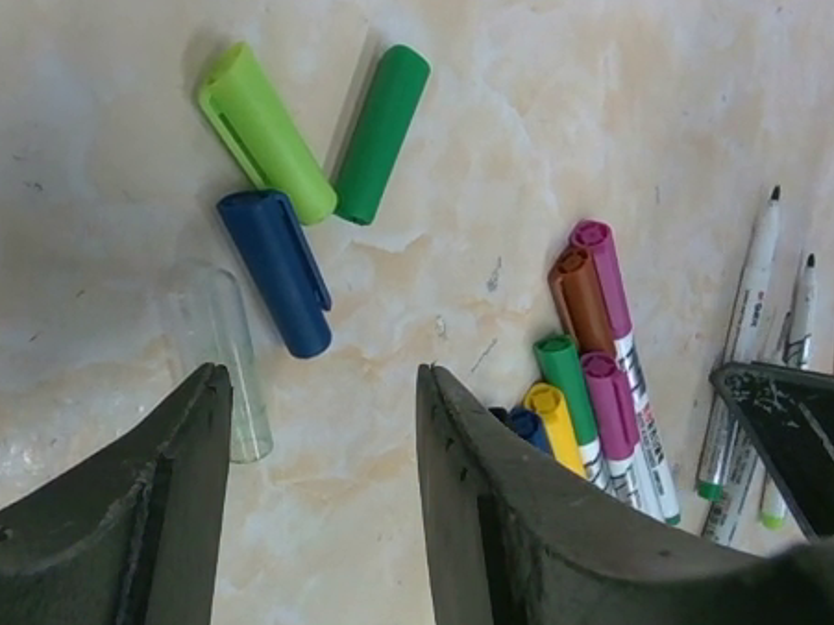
From the camera, how far is the blue cap at (257, 209) (inches)? Just the number.

6.6

From the camera, how far is the white pen at (742, 348) (inches)? Just the number.

13.7

The blue cap at (257, 209) width (inches)? Just the number.

0.6

